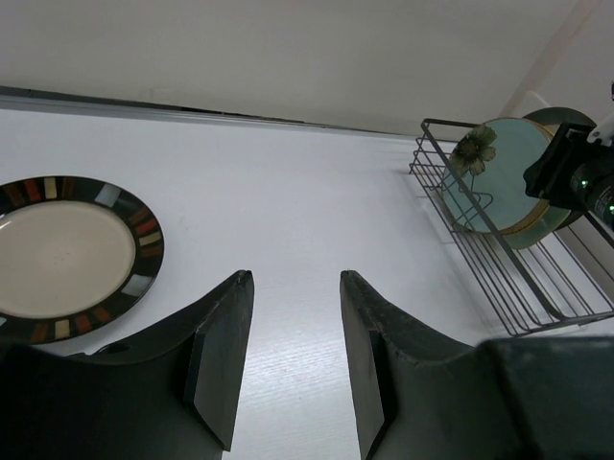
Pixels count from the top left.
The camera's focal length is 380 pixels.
With respect to the fingers, the striped plate located at column 67, row 253 is located on the left.
To be level with the striped plate located at column 67, row 253, the gripper must still advance 168 mm.
